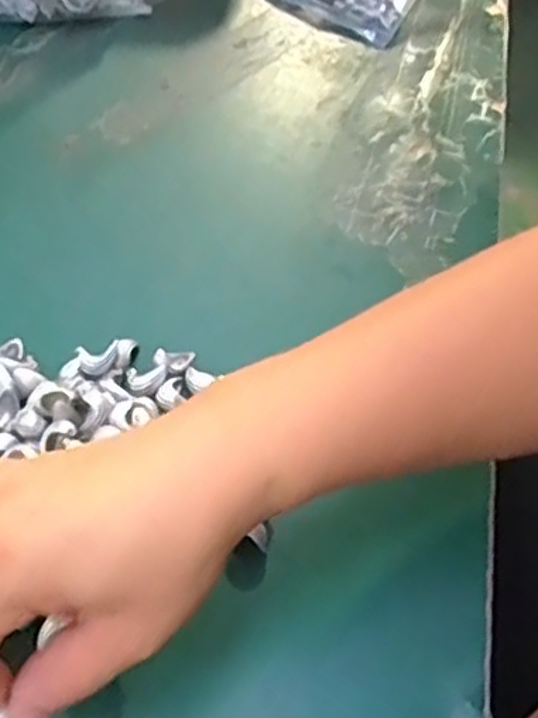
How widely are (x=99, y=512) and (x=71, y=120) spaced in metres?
0.32

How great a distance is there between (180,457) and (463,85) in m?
0.37

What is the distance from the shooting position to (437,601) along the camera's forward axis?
1.079ft

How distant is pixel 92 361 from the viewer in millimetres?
377

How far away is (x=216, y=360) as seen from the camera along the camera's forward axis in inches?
15.51

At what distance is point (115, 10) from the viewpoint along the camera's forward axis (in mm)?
556

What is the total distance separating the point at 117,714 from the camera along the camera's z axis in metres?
0.30

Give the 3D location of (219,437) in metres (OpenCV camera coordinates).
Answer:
(-0.015, 0.025, 0.261)

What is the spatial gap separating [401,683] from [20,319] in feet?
0.81

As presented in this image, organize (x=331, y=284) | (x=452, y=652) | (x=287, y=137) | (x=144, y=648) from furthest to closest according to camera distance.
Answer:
(x=287, y=137) → (x=331, y=284) → (x=452, y=652) → (x=144, y=648)

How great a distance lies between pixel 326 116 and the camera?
1.620ft

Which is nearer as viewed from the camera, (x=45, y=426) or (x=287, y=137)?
(x=45, y=426)

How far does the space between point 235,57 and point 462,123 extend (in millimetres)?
153

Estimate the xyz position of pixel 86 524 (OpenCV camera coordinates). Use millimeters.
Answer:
(-53, 48, 244)

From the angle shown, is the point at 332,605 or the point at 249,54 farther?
the point at 249,54

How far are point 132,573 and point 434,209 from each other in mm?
287

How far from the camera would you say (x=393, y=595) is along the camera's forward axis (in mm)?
331

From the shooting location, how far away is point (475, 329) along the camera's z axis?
286mm

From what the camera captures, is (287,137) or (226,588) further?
(287,137)

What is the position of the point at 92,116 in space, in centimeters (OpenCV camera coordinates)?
(-10.7, -14.7, 49.9)

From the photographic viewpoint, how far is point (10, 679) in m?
0.27

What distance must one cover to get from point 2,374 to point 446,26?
388mm

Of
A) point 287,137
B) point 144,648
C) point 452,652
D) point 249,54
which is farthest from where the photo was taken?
point 249,54
